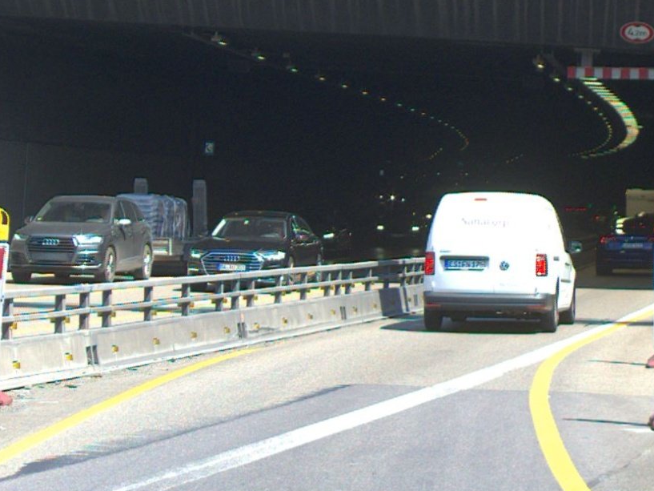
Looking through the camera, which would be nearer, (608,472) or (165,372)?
(608,472)

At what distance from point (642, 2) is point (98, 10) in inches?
483

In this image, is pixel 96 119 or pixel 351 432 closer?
pixel 351 432

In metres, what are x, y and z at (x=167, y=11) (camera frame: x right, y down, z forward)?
(-3.60, -5.26, 61.98)

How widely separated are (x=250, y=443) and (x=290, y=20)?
44450mm

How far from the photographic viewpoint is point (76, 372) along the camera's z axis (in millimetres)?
23953

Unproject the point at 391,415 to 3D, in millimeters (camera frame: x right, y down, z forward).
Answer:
(469, 1236, 20170)

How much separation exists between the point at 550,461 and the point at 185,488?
9.68 feet

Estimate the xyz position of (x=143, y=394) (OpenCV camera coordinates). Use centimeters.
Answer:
(-148, 120, 2207)

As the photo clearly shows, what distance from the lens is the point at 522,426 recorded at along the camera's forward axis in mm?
19564

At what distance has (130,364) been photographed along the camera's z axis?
25.5m

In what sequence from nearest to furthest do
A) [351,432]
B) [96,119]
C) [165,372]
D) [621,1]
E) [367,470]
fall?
[367,470] < [351,432] < [165,372] < [621,1] < [96,119]

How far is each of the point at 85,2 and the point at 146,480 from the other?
156 ft

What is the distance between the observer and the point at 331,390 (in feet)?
75.9

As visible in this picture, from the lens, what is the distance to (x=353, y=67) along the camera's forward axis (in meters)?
78.7

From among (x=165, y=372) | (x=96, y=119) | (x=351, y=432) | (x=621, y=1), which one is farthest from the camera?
(x=96, y=119)

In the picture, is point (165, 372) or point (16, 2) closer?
point (165, 372)

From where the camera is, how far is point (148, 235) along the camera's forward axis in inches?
2136

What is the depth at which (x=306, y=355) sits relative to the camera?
27.9 meters

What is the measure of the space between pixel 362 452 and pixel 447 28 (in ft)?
147

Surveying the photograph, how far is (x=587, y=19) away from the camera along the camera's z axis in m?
60.5

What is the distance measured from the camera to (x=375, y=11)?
61112 millimetres

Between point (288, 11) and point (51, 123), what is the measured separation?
44.4 feet
